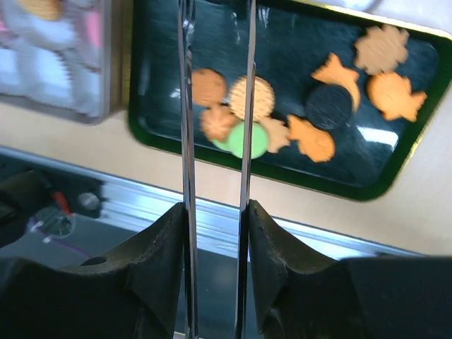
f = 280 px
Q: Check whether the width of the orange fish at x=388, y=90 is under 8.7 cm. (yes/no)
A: yes
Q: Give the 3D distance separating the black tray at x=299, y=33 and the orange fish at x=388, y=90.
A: about 10.2 cm
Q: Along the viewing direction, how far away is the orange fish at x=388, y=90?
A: about 26.5 cm
